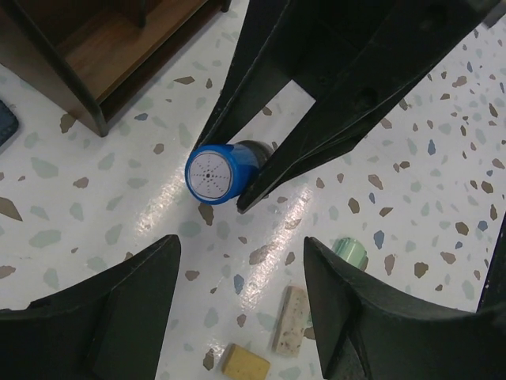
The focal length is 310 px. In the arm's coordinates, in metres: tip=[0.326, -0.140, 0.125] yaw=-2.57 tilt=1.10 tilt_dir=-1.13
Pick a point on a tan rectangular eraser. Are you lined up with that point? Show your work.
Tan rectangular eraser: pixel (292, 324)
Spot straight below the gripper: (211, 253)
Gap right in the image ≈ 0.069 m
Gap up in the image ≈ -0.056 m
Image right, in the arm's axes = (cos(yaw), sin(yaw)) = (cos(-2.57), sin(-2.57)) = (-0.841, -0.541)
Image up, in the arm's axes = (-sin(yaw), cos(yaw)) = (0.541, -0.841)
Move = gap right × image right + gap up × image up = 0.069 × (-0.841, -0.541) + (-0.056) × (0.541, -0.841) = (-0.088, 0.010) m
New position = tip + move = (0.326, -0.140) + (-0.088, 0.010) = (0.238, -0.130) m
Length of the move = √((-0.088)² + 0.010²) = 0.089 m
Lined up (within 0.02 m)? 0.089 ≥ 0.02, so no
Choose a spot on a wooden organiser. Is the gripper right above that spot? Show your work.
Wooden organiser: pixel (88, 53)
Spot straight below the gripper: (211, 253)
Gap right in the image ≈ -0.099 m
Gap up in the image ≈ 0.136 m
Image right, in the arm's axes = (cos(yaw), sin(yaw)) = (cos(-2.57), sin(-2.57)) = (-0.841, -0.541)
Image up, in the arm's axes = (-sin(yaw), cos(yaw)) = (0.541, -0.841)
Move = gap right × image right + gap up × image up = -0.099 × (-0.841, -0.541) + 0.136 × (0.541, -0.841) = (0.157, -0.061) m
New position = tip + move = (0.326, -0.140) + (0.157, -0.061) = (0.483, -0.201) m
Length of the move = √(0.157² + (-0.061)²) = 0.168 m
Lined up (within 0.02 m)? 0.168 ≥ 0.02, so no
